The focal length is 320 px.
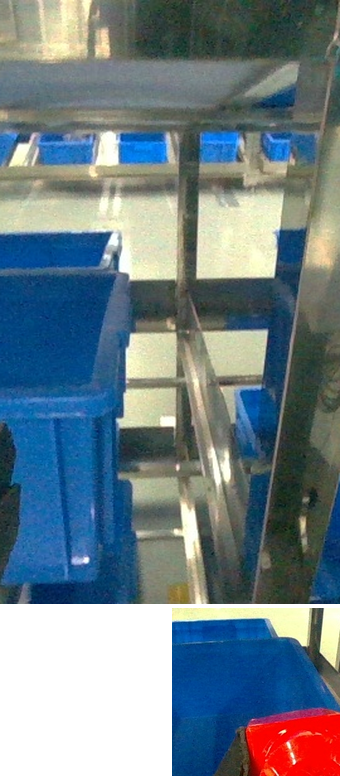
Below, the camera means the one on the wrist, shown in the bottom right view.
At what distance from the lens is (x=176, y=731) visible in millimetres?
643

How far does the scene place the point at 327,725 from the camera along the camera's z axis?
86mm

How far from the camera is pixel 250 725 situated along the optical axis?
8.9 cm

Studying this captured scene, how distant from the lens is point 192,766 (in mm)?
559

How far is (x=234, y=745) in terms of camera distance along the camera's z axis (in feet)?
0.280

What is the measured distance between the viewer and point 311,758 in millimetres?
75

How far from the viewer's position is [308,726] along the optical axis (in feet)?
0.282
